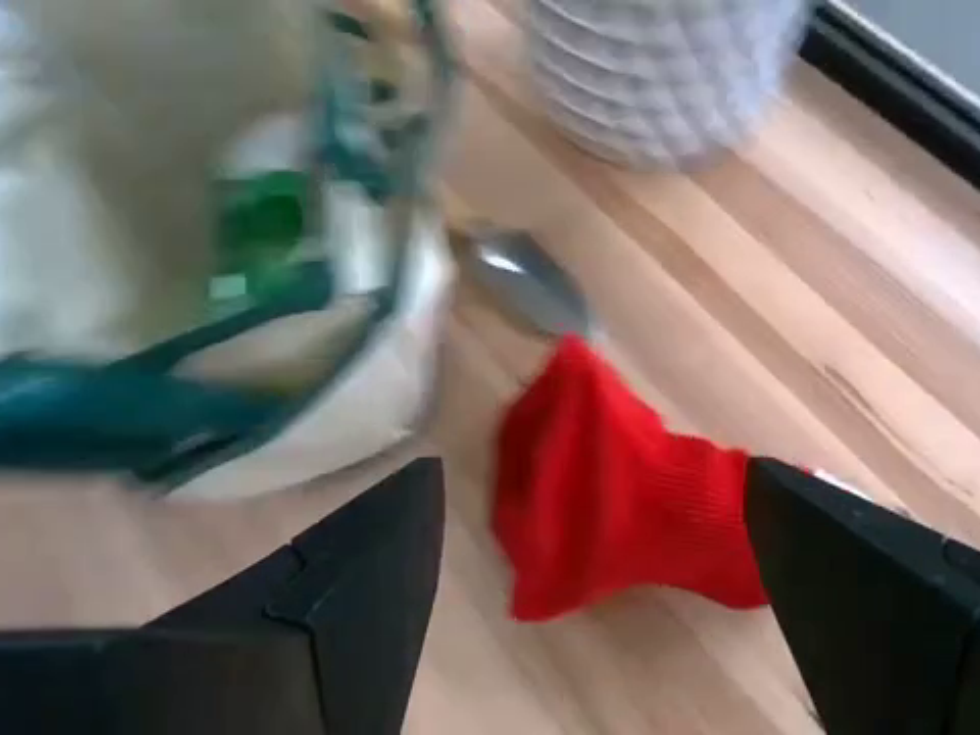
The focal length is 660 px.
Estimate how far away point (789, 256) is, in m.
0.31
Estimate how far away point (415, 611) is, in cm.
8.8
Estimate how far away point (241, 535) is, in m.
0.29
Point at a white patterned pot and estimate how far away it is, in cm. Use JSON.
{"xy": [656, 70], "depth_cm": 26.7}
